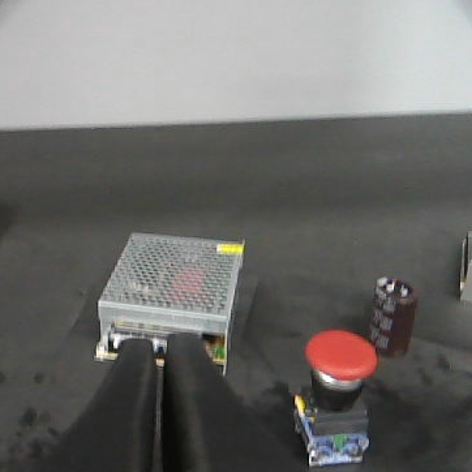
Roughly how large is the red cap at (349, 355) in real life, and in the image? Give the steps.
Physical size ~ 3.9 cm
Edges: (305, 355), (376, 355)
Apparent size = 376 - 305 = 71 px
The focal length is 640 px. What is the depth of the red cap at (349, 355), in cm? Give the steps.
Depth = focal length * physical size / apparent size = 640 * 3.9 / 71 = 35.2 cm
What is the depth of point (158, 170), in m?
0.787
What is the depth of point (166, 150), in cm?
84.4
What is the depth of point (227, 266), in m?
0.518
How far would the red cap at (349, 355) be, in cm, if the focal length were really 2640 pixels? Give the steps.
Depth = focal length * physical size / apparent size = 2640 * 3.9 / 71 = 145.0 cm
